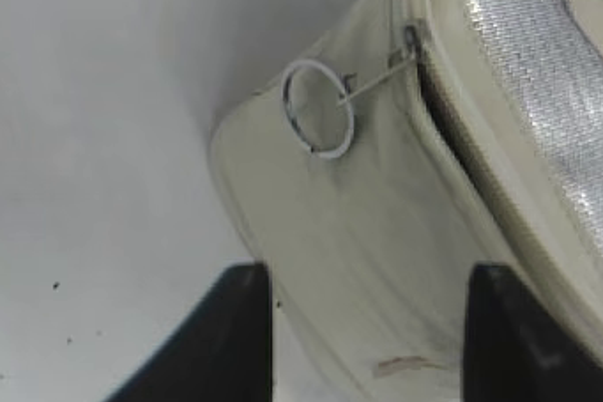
What distance along the pointing axis separates the jaws from the zipper at pixel (435, 84)? Give it in millimeters.

107 millimetres.

For alignment with the zipper at pixel (435, 84), is a left correction of the hand required?

Nope.

